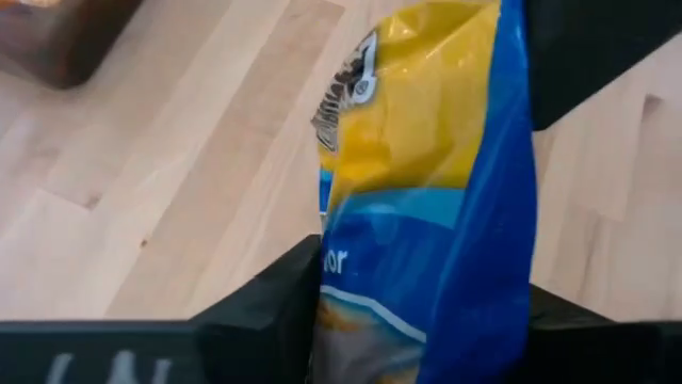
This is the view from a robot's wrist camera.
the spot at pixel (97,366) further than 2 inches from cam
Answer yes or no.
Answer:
No
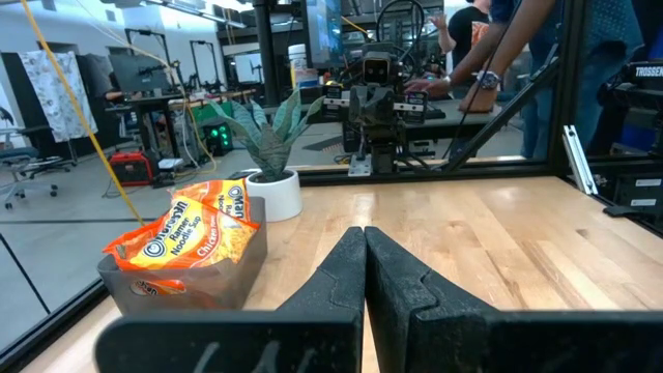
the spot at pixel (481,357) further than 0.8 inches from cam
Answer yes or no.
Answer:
Yes
